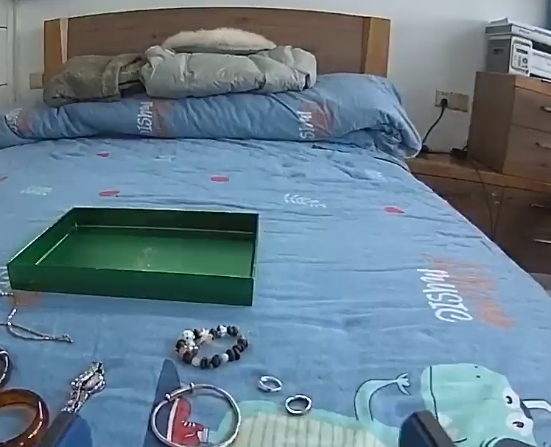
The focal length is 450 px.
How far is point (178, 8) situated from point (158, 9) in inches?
3.58

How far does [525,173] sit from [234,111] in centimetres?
123.2

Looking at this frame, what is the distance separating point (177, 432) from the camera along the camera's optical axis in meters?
0.314

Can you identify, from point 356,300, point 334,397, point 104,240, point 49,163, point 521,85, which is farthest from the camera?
point 521,85

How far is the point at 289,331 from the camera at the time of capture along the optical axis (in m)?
0.453

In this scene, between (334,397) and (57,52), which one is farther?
(57,52)

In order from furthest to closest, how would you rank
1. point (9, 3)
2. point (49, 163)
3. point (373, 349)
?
point (9, 3)
point (49, 163)
point (373, 349)

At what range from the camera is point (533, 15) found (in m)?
1.860

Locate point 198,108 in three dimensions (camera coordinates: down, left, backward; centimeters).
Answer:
(-40.0, 25.8, -151.1)

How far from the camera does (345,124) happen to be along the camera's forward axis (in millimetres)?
1543

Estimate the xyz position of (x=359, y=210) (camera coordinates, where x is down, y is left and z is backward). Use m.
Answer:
(-0.028, -0.165, -0.880)

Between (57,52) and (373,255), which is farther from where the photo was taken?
(57,52)

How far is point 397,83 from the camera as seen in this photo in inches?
78.84

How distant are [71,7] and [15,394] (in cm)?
208.5

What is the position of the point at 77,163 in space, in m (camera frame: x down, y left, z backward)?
(-0.180, 0.539, -1.159)

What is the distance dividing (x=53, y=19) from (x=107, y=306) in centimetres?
194.0

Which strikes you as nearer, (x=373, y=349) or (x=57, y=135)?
(x=373, y=349)

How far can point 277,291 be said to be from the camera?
21.05 inches

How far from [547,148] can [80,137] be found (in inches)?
74.02

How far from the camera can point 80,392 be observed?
0.339 meters

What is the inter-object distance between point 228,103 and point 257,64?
185mm

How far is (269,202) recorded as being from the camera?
2.909ft

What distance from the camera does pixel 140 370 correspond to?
1.223ft
